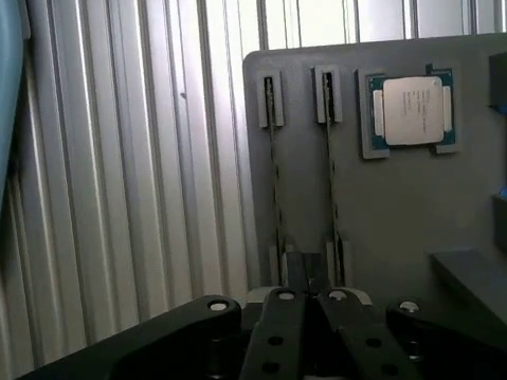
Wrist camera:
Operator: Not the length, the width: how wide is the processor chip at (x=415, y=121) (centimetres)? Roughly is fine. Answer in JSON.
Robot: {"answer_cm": 4}
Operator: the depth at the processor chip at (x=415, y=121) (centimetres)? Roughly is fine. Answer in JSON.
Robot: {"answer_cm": 26}
